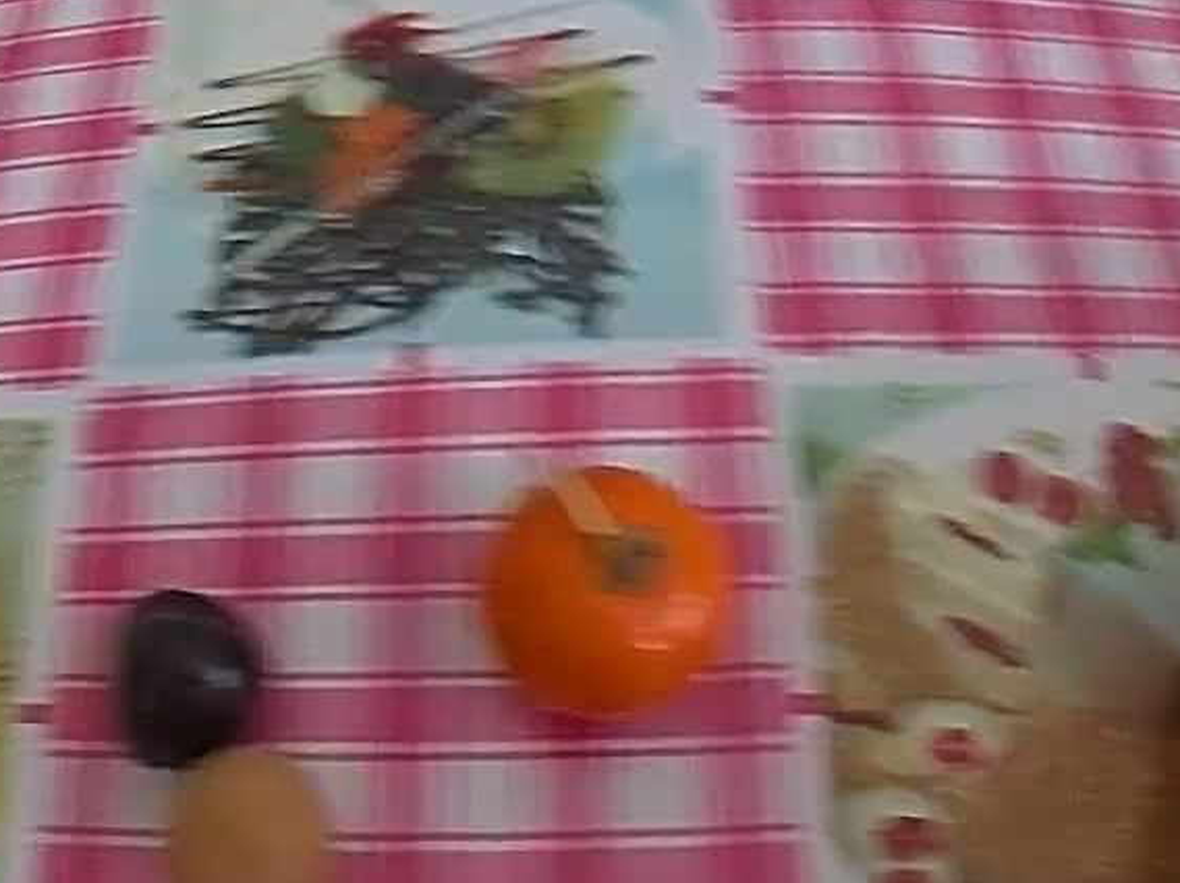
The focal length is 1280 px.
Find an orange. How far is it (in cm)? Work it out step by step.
Location: (598, 622)
Opposite edges: (605, 467), (605, 718)
Size in pixels = 718 - 467 = 251 px
True size ≈ 3.5 cm
Distance = focal length * true size / size in pixels = 1280 * 3.5 / 251 = 17.8 cm
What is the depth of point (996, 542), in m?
0.207
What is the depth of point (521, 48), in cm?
25.4
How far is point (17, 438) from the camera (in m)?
0.221
